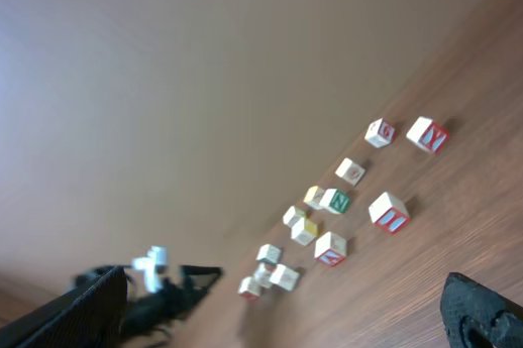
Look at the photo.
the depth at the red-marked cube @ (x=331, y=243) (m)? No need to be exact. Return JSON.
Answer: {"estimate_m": 0.43}
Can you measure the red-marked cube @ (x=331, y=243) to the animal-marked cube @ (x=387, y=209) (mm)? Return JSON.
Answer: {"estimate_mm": 102}
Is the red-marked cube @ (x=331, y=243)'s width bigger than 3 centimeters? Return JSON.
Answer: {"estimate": true}
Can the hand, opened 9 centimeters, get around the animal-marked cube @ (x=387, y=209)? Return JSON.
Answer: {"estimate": true}
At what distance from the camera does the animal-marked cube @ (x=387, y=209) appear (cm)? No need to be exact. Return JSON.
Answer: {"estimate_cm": 35}
